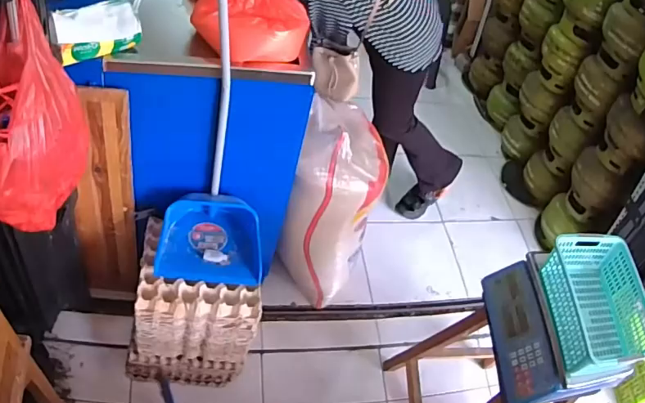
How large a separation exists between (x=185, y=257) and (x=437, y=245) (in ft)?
3.557

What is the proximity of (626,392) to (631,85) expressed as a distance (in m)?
1.100

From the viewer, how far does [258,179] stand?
125.0 cm

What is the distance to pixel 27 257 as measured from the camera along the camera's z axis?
1.083m

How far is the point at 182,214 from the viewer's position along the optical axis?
4.120 feet

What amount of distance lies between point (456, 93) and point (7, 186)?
95.41 inches

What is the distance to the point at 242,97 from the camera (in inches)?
42.46

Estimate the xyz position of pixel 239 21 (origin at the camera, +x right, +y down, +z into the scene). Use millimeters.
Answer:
(-168, -386, 1026)

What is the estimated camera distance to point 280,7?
102.9 centimetres

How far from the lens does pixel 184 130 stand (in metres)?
1.153

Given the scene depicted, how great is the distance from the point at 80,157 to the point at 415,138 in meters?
1.238

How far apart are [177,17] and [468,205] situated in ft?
4.823

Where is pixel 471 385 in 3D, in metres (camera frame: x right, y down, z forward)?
(0.524, 0.609, 1.555)

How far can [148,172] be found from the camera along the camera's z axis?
1238 mm

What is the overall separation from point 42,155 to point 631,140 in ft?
5.926

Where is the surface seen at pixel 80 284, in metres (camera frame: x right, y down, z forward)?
(-0.739, 0.274, 1.427)

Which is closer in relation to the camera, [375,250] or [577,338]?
[577,338]

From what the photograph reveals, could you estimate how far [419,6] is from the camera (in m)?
1.398

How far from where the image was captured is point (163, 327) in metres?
1.167
